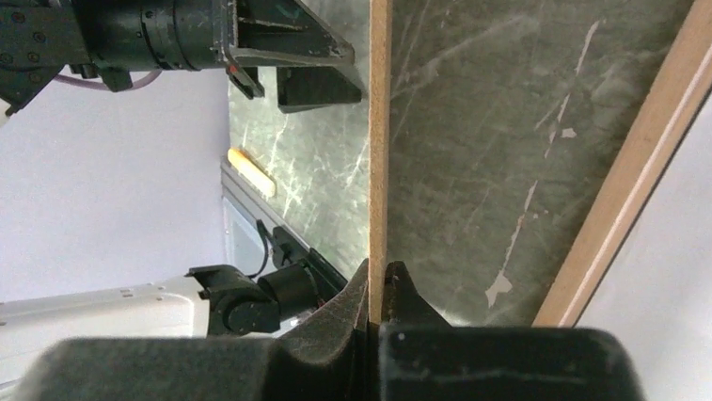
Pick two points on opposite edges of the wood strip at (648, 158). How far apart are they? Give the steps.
Physical size ≈ 2.4 cm
Edges: (623, 144), (663, 167)
Apparent size = √((663 − 623)² + (167 − 144)²) = 46 px
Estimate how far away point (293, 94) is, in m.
0.373
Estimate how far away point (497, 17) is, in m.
0.265
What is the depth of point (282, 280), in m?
0.497
